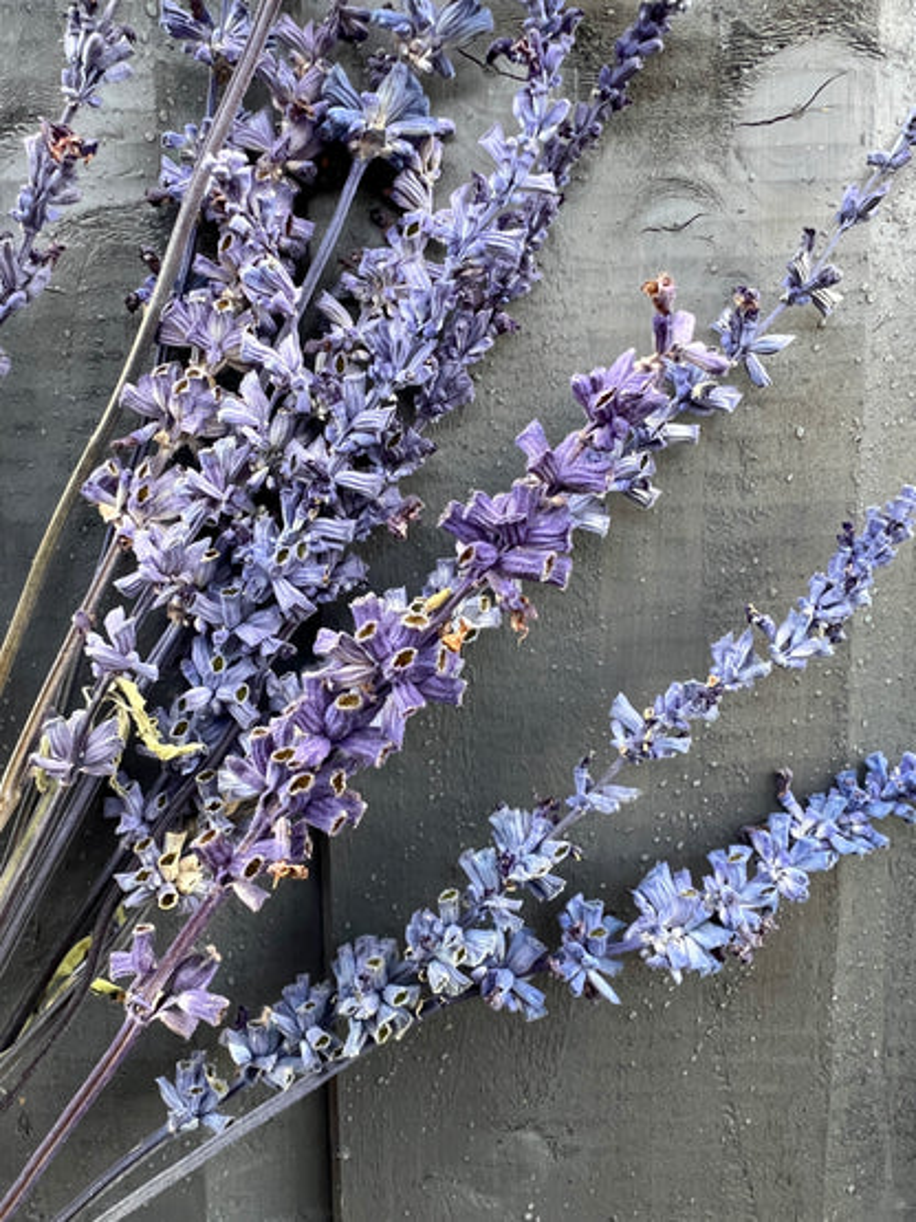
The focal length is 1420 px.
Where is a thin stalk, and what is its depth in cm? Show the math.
Pixel: (331, 236)
Edges: (296, 318), (362, 157)
Apparent span = √((362 − 296)² + (318 − 157)²) = 174 px
Physical span ≈ 2.9 cm
Depth = focal length × physical span ÷ apparent span = 1420 × 2.9 ÷ 174 = 23.7 cm
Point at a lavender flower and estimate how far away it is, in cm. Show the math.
Pixel: (379, 115)
Edges: (329, 106), (452, 128)
Apparent span = √((452 − 329)² + (128 − 106)²) = 125 px
Physical span ≈ 2.0 cm
Depth = focal length × physical span ÷ apparent span = 1420 × 2.0 ÷ 125 = 22.7 cm
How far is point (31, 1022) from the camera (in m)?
0.24
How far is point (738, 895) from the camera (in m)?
0.24
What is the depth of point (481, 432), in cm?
26.0
